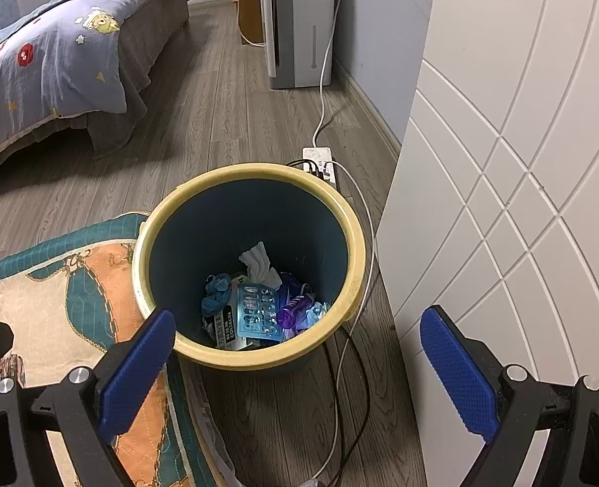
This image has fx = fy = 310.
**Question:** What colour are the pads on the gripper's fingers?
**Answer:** Blue

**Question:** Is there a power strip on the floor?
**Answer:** Yes, there is.

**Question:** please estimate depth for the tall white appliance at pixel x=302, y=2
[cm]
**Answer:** around 78.7 centimetres

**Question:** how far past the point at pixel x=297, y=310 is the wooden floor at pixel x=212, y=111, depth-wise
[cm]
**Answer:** around 51.1 centimetres

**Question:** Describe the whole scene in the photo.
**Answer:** A gripper with two blue-padded fingers is held above a round trash bin containing some rubbish, in a room with a grey wood-look floor. A patterned rug lies to the left, a bed with printed bedding stands behind it, and a white panel with a grooved design is on the right. Cables run along the floor to a white power strip behind the bin.

